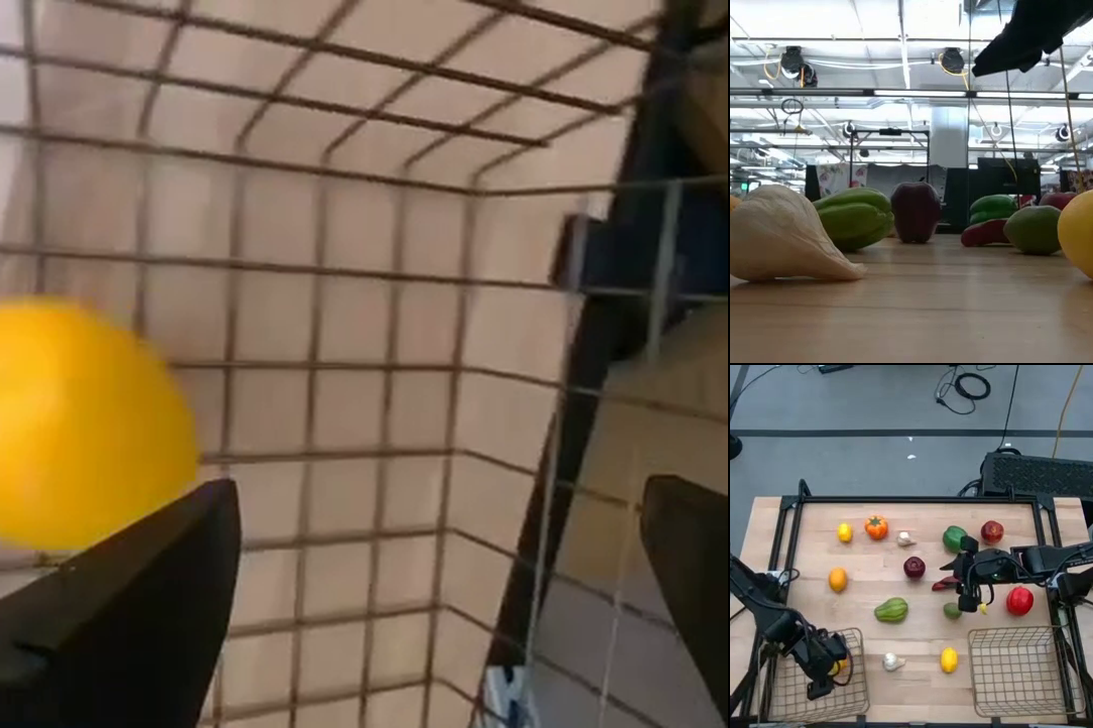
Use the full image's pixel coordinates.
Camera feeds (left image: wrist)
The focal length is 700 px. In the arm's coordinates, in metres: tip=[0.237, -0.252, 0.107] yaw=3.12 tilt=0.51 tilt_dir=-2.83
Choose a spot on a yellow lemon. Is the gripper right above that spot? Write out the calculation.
Yellow lemon: pixel (48, 422)
Where the gripper would land: (231, 395)
Offset right in the picture ≈ -0.052 m
Offset up in the picture ≈ 0.008 m, after correcting for the viewing angle (in raw pixels, the point is below the landing spot)
Picture right, in the arm's axes = (cos(yaw), sin(yaw)) = (cos(3.12), sin(3.12)) = (-1.000, 0.022)
Picture up, in the arm's axes = (-sin(yaw), cos(yaw)) = (-0.022, -1.000)
Move = offset right × picture right + offset up × picture up = -0.052 × (-1.000, 0.022) + 0.008 × (-0.022, -1.000) = (0.052, -0.009) m
Goal = tip + move = (0.237, -0.252) + (0.052, -0.009) = (0.289, -0.261) m
Distance to move = √(0.052² + (-0.009)²) = 0.053 m
Lined up (within 0.02 m)? 0.053 ≥ 0.02, so no
